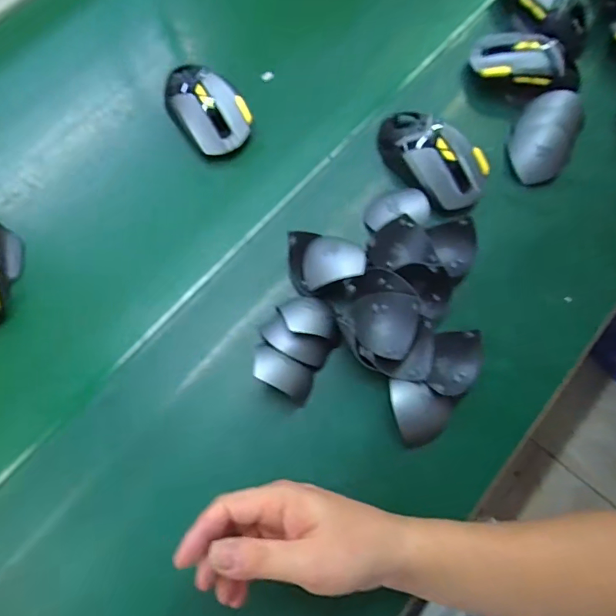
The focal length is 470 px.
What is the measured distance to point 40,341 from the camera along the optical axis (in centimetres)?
42.1

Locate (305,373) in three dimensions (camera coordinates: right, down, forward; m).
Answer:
(-0.002, 0.055, 0.397)

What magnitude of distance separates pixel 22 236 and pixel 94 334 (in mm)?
124

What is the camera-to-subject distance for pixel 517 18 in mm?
558

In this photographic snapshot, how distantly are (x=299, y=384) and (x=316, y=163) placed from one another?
0.821 feet

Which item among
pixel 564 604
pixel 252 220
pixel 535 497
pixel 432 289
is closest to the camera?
pixel 564 604

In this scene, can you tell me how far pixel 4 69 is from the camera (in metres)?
0.512

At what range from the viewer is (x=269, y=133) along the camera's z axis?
1.742 ft

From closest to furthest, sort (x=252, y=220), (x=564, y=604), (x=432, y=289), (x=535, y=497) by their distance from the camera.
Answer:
(x=564, y=604) < (x=432, y=289) < (x=252, y=220) < (x=535, y=497)

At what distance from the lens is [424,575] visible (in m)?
0.318

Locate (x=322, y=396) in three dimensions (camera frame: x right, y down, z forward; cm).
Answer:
(1.2, 7.6, 40.2)

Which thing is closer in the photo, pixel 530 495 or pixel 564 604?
pixel 564 604

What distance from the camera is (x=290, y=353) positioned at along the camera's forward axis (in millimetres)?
390

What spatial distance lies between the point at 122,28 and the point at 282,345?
44.0cm

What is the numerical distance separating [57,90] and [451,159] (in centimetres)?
43.3

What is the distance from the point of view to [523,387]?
44.8 centimetres

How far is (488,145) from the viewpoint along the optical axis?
1.704 feet

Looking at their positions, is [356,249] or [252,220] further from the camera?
[252,220]

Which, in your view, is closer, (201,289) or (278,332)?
(278,332)

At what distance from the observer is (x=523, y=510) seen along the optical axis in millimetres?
1061

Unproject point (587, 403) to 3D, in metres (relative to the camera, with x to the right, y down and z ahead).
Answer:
(0.662, 0.225, 1.106)

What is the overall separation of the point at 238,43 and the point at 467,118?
0.290 meters

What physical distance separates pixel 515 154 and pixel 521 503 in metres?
0.867
